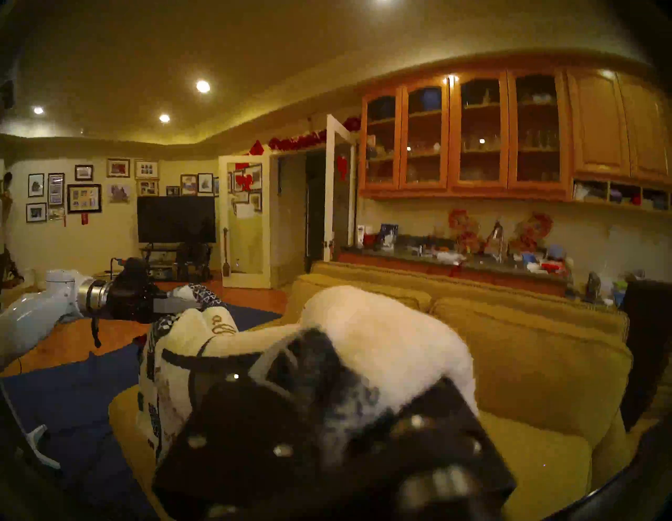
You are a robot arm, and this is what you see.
[INFO] range to point (356, 151) (meters): 2.7
[INFO] range to point (226, 248) (meters): 4.0
[INFO] range to point (523, 97) (meters): 1.6
[INFO] range to point (177, 157) (meters): 4.6
[INFO] range to point (513, 242) (meters): 2.0
[INFO] range to point (368, 262) (meters): 2.1
